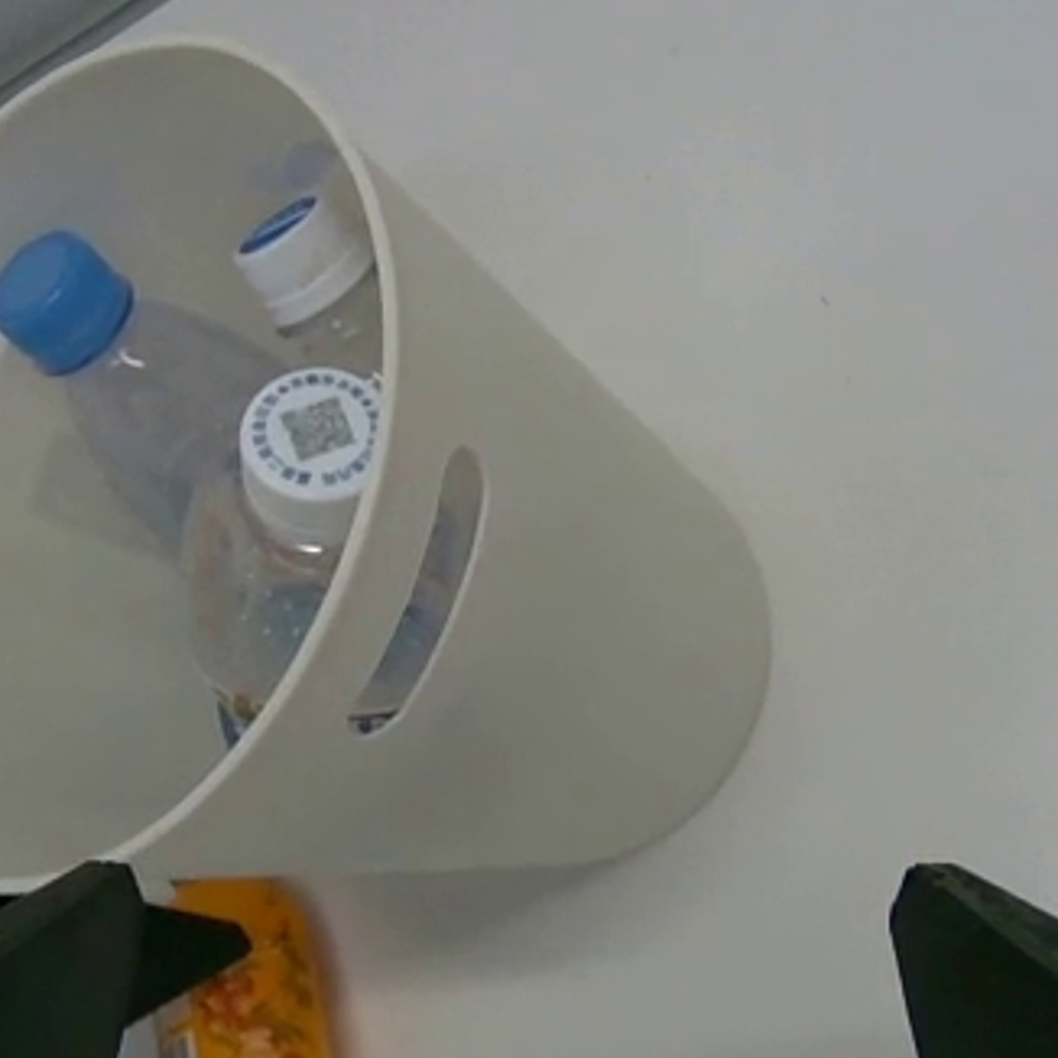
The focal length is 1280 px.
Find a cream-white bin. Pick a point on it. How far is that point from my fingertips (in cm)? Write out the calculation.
Where the fingertips would meet: pixel (512, 893), depth ≈ 14.9 cm
Cream-white bin: pixel (11, 709), depth ≈ 35.0 cm
Ahead = object depth - fingertip depth = 35.0 - 14.9 = 20.1 cm
Right of the fingertips ≈ -14.1 cm
Down from the fingertips ≈ -2.1 cm
Distance = sqrt(ahead^2 + right^2 + down^2) = sqrt(20.1^2 + (-14.1)^2 + (-2.1)^2) = 24.6 cm
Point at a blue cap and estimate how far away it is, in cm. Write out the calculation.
Pixel: (63, 303)
Edge pixels: (11, 257), (106, 345)
Span in pixels = sqrt((106 - 11)^2 + (345 - 257)^2) = 129 px
Actual span ≈ 3.2 cm
Depth = focal length * actual span / span in pixels = 1280 * 3.2 / 129 = 31.8 cm
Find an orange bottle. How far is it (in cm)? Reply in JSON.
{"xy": [248, 1056], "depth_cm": 45.6}
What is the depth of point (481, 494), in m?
0.260
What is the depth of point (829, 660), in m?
0.431
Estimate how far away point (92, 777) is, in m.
0.353
